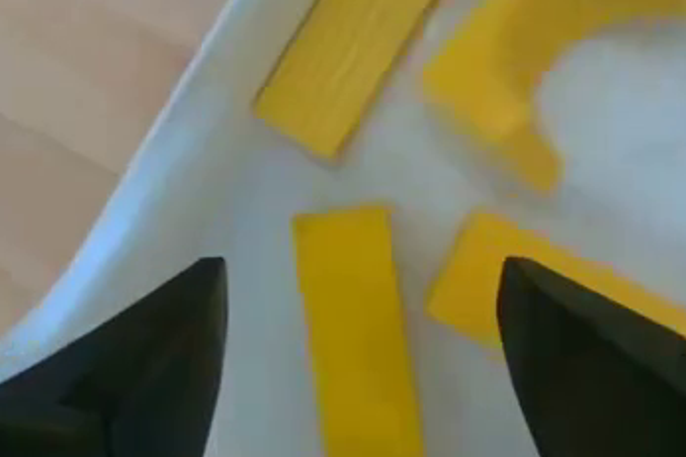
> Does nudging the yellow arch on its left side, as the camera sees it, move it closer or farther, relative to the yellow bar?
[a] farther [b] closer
[a] farther
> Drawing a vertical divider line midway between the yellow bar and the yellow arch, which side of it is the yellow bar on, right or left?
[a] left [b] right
[a] left
